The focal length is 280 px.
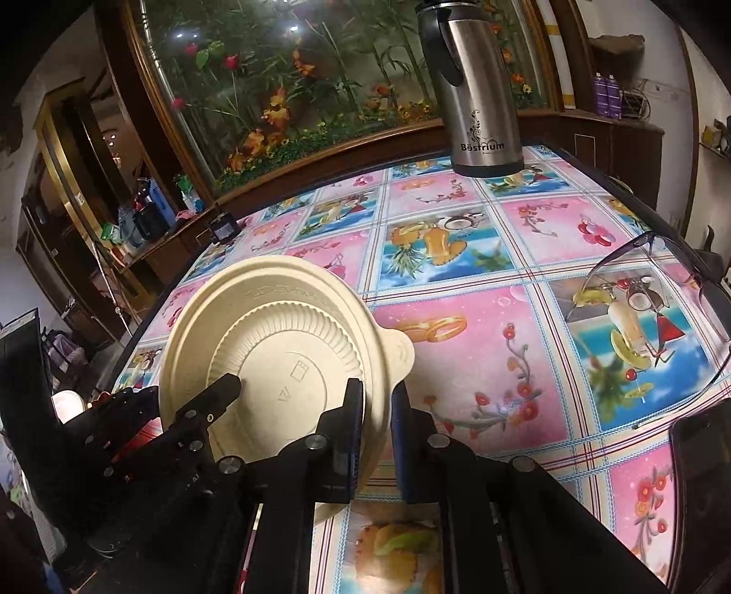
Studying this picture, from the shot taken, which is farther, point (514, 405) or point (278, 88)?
point (278, 88)

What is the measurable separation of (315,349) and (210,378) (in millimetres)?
79

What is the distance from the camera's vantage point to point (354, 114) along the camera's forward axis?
1011 millimetres

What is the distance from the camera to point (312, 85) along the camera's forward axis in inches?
35.22

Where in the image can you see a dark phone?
(704, 494)

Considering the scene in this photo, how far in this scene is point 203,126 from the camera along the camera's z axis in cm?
100.3

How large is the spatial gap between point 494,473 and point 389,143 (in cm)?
121.8

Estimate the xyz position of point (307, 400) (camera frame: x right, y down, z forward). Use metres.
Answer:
(-0.038, 0.051, 0.157)

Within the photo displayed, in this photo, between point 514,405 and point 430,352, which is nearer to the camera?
point 514,405

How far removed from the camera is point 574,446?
0.361 feet

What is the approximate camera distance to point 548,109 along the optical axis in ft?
2.629

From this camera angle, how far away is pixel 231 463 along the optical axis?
6.5cm

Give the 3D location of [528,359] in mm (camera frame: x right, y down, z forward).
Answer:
(99, 29, 158)

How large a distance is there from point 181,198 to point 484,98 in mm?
1619

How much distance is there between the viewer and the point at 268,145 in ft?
3.546

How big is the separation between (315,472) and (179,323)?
13.6 centimetres

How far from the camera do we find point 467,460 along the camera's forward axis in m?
0.068

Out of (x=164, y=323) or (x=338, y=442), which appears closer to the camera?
(x=338, y=442)
